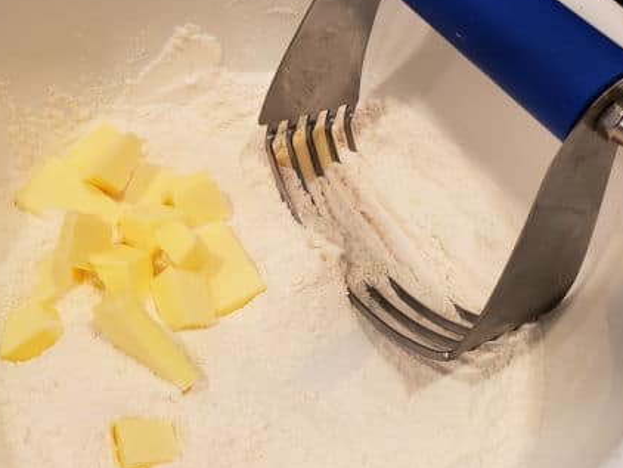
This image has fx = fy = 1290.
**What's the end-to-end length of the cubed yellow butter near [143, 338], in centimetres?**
4

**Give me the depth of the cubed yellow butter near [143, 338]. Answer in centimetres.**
36

